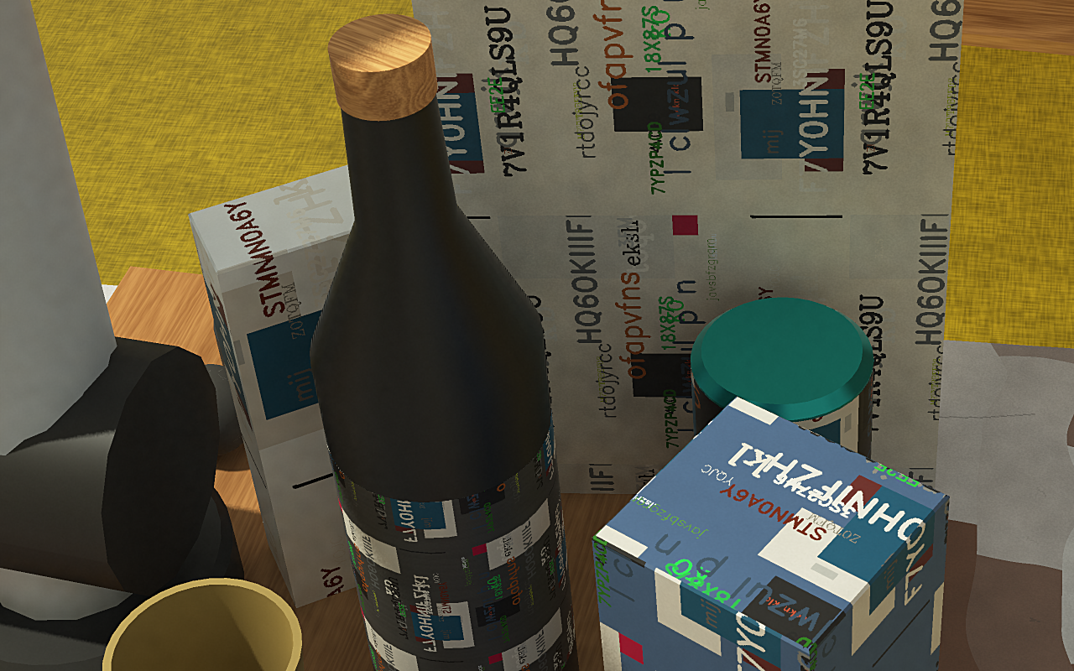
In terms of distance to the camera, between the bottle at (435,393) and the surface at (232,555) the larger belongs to the surface at (232,555).
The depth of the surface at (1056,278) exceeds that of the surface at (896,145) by 1150 mm.
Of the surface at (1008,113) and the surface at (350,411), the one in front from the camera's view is the surface at (350,411).
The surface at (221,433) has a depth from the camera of 898 mm.
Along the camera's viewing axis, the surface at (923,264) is 785 mm out.
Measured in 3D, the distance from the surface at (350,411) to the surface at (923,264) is 242 mm.
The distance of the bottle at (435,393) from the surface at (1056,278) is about 1346 mm.
